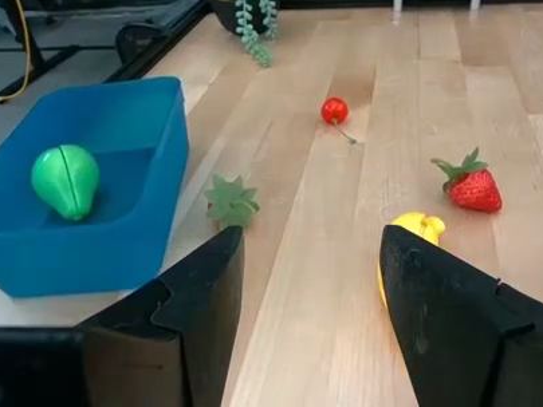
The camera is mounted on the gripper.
Question: For this frame, decide whether the end effector is aligned with the strawberry to within 2 inches.
Answer: no

Question: how far till the fingertips are even with the strawberry
No need to be exact. Tell me briefly.
Answer: Along the tool axis, the strawberry sits beyond the tool tip by 7 inches.

